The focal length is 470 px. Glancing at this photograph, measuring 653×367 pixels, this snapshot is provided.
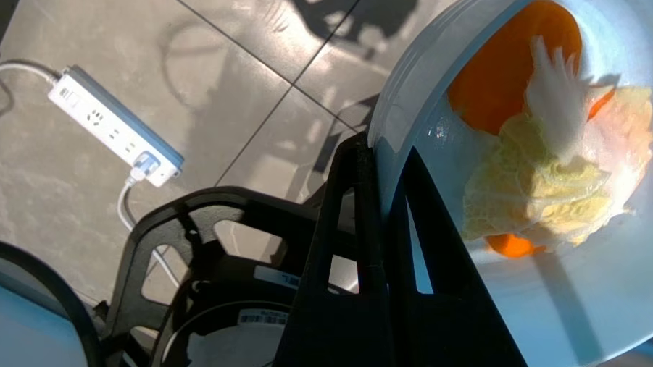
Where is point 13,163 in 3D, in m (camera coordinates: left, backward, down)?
(0.513, -0.774, -0.033)

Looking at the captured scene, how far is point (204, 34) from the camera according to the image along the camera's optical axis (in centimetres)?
65.6

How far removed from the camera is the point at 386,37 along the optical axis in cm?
65.1

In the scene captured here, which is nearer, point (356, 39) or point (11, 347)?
point (356, 39)

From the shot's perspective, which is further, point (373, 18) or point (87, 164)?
point (87, 164)

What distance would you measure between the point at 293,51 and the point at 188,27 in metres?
0.147

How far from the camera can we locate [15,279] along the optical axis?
35.20 inches

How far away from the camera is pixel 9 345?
0.782 meters

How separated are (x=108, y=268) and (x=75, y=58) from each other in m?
0.390

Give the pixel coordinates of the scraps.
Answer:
(544, 146)

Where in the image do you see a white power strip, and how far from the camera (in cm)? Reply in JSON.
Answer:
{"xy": [113, 127], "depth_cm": 69.7}

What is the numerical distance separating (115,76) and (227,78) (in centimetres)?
16.5

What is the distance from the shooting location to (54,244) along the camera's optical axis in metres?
0.852

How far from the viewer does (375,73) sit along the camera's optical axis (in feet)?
2.222

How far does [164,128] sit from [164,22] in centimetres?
16.0

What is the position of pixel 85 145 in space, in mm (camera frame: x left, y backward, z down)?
(381, -749, -61)

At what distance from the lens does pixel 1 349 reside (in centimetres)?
77.0

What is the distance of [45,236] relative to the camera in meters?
0.843
